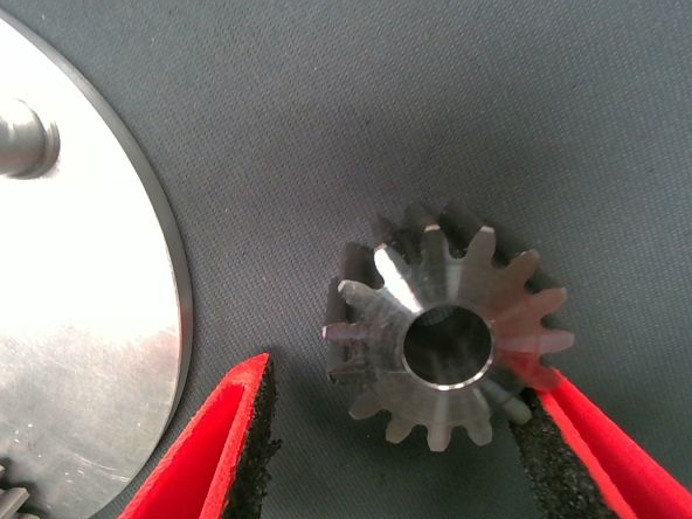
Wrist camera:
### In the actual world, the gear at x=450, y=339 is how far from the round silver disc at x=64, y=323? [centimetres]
7.9 cm

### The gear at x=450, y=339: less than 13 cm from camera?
Yes

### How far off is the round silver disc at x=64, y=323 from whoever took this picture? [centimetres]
9.4 cm

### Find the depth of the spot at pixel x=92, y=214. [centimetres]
8.8 cm

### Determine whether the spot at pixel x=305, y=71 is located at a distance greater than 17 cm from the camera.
No

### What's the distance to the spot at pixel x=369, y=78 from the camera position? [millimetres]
87 mm

